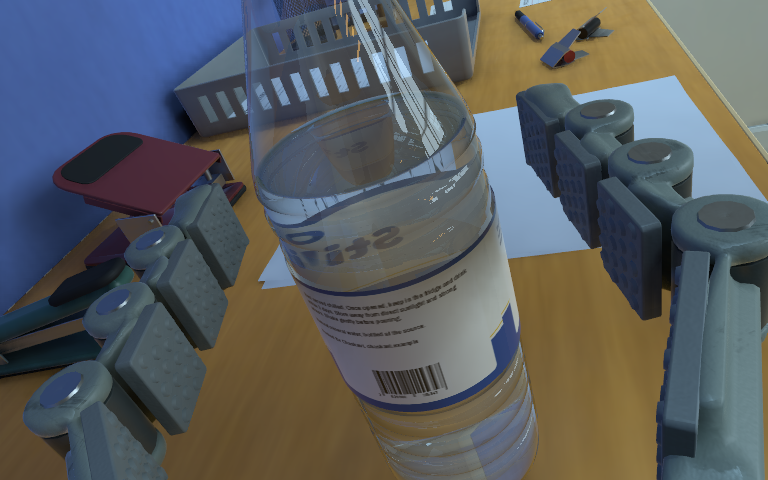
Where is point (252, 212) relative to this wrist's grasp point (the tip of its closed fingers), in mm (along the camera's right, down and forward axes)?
(-109, -9, 303)

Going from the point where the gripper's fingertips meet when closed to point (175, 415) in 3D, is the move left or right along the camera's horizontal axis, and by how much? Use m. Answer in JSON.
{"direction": "left", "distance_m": 0.040}

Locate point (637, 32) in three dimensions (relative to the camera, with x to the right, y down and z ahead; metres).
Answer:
(0.251, -0.206, 0.530)

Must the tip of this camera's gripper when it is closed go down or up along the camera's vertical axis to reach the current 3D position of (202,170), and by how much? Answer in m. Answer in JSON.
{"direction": "up", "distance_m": 0.044}

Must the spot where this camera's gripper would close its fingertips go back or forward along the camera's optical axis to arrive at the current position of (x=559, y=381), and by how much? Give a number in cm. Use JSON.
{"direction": "forward", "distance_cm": 8.1}

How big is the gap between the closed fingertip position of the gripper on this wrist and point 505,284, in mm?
48

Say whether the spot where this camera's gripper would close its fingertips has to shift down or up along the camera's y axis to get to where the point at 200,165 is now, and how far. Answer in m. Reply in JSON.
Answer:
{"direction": "up", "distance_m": 0.049}

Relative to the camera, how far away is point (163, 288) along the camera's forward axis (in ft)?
0.391

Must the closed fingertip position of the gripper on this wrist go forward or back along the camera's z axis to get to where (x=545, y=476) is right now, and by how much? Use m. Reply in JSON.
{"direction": "forward", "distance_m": 0.050}

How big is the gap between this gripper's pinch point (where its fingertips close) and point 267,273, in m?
0.232

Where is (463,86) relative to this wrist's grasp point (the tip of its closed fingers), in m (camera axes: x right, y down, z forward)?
(0.084, -0.143, 0.399)

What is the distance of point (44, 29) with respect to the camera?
49.7 cm

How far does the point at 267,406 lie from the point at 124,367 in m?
0.179

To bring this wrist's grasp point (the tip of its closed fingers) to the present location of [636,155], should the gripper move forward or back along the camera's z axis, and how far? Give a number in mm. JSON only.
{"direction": "back", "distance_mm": 46}

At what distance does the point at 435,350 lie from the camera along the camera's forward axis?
5.79 inches

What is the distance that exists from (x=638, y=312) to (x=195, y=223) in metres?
0.106

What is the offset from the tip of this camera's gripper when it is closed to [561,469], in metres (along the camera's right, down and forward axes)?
(0.069, 0.099, 0.050)

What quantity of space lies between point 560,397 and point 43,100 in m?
0.505

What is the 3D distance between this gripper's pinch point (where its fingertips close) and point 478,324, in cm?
4.7

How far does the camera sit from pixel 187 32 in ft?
2.287
